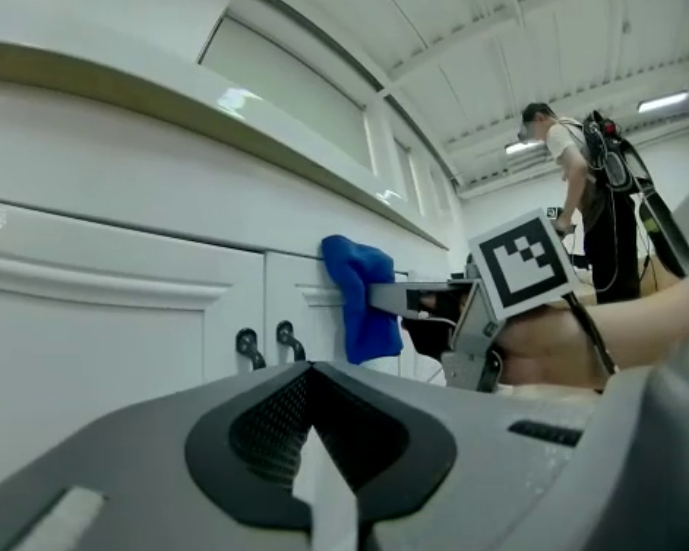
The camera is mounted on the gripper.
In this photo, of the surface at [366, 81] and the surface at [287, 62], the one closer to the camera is the surface at [287, 62].
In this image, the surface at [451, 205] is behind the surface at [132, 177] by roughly 3.24 metres.
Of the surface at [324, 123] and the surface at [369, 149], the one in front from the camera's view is the surface at [324, 123].
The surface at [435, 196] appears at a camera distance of 2.75 metres.
